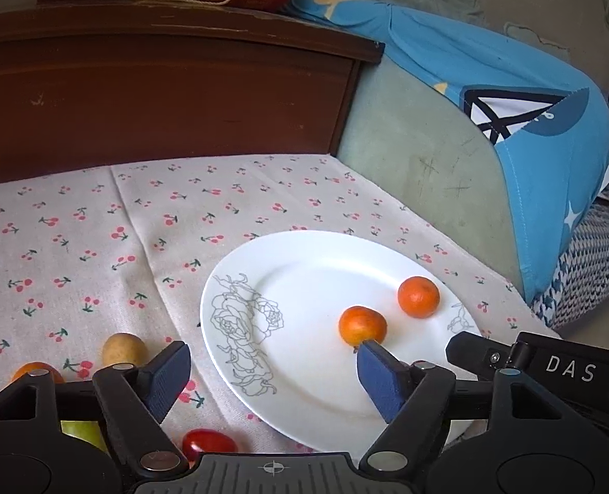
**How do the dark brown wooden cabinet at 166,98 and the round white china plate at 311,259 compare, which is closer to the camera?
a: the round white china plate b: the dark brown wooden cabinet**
a

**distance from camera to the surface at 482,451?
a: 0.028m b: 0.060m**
b

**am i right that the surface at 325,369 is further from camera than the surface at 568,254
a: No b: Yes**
a

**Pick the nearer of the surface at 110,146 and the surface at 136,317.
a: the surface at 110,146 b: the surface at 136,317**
b

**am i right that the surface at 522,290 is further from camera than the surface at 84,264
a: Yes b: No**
a

